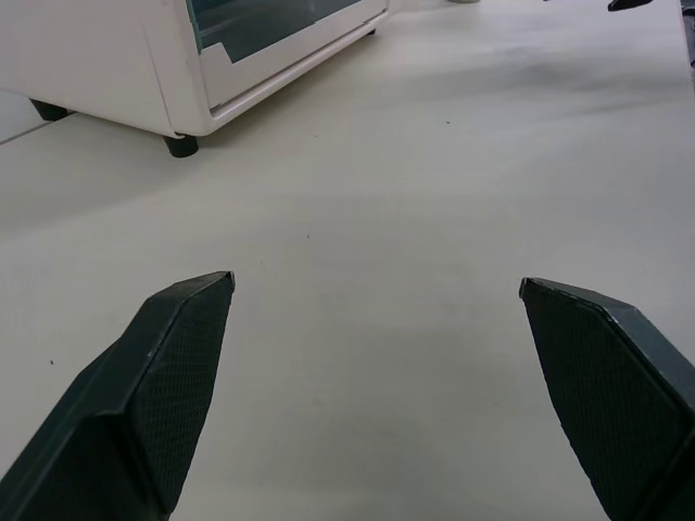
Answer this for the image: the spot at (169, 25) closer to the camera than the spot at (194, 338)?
nope
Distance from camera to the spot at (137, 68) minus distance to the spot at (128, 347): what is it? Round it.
about 7 in
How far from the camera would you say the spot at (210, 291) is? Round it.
about 3 in
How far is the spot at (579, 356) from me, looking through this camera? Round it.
about 3 in
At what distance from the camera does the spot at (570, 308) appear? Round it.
about 3 in
